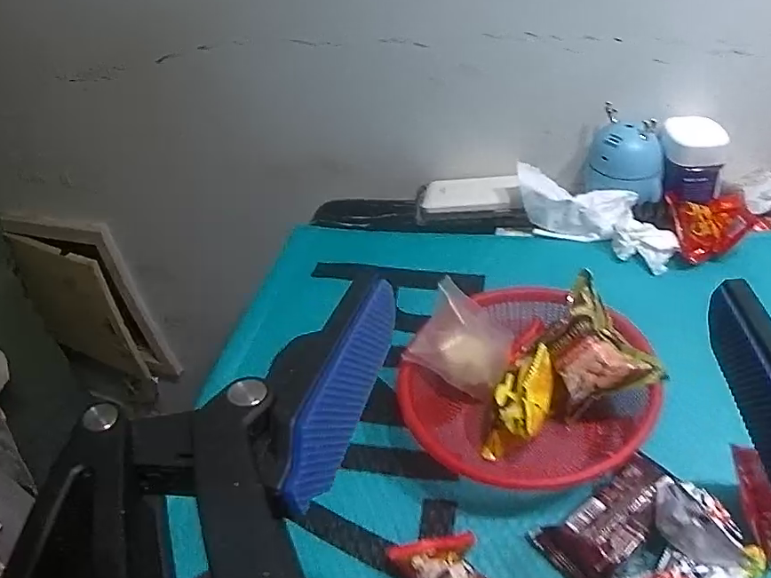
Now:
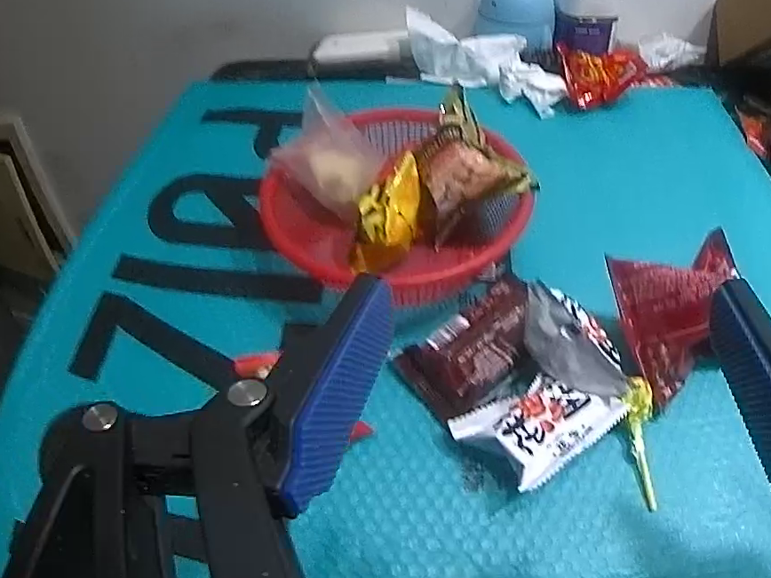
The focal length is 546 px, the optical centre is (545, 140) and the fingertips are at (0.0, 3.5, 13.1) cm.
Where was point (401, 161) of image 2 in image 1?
[531, 344]
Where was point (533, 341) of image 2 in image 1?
[665, 525]
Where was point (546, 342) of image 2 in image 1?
[678, 527]
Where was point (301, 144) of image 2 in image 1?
[433, 334]
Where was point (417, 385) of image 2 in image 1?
[556, 560]
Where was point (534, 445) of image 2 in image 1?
out of view
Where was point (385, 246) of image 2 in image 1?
[524, 437]
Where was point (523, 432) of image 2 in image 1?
out of view
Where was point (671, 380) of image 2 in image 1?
out of view
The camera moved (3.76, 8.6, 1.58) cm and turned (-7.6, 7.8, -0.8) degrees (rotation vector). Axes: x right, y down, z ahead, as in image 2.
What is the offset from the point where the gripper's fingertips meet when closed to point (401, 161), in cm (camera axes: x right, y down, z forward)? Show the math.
In image 1: (531, 344)
Lens distortion: too large to triangulate
Depth by eye: about 35.8 cm
Right of the camera: about -9.7 cm
Down from the camera: about 1.4 cm
Offset = (right, down, depth) - fingertips = (-9.7, 1.4, 35.8) - (0.0, 3.5, 13.1) = (-9.7, -2.1, 22.7) cm
Between the fingers? no
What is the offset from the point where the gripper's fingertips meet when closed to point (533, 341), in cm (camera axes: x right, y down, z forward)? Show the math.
In image 1: (665, 525)
Lens distortion: too large to triangulate
Depth by eye: about 27.8 cm
Right of the camera: about -0.7 cm
Down from the camera: about 10.8 cm
Offset = (right, down, depth) - fingertips = (-0.7, 10.8, 27.8) - (0.0, 3.5, 13.1) = (-0.7, 7.3, 14.7) cm
Between the fingers? no
